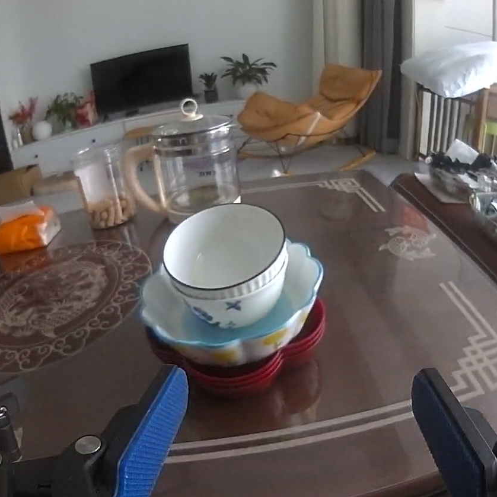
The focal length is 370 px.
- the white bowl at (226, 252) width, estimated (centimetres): 11.1
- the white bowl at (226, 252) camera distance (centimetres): 34.4
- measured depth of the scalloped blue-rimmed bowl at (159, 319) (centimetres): 31.9
